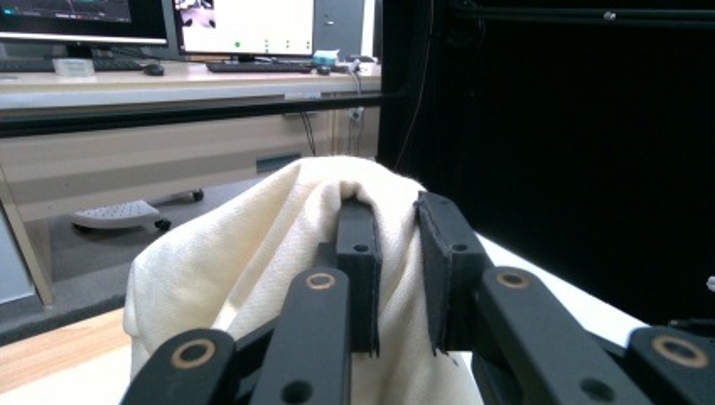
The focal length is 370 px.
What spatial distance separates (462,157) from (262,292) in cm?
164.7

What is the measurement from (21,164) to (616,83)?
1806mm

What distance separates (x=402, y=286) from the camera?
3.65 inches

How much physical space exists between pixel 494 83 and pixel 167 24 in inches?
53.02

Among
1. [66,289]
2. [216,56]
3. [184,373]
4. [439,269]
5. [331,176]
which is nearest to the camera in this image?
[184,373]

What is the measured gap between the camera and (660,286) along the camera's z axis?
1.091 metres

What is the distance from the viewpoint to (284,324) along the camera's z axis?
5.9cm

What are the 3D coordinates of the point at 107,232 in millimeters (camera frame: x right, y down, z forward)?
(-1179, 138, 1707)

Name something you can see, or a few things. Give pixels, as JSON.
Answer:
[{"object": "cloth", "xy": [252, 253]}]

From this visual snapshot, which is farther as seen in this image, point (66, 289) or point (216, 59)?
point (216, 59)

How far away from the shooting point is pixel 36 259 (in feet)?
3.932

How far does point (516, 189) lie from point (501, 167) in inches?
4.27

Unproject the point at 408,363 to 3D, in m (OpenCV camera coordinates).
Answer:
(0.013, 0.040, 0.091)

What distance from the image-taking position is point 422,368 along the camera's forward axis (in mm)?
90

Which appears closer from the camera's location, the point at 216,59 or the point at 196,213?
the point at 216,59

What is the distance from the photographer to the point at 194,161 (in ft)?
4.623

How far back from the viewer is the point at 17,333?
115.0 centimetres

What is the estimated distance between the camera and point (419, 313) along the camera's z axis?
9.2cm
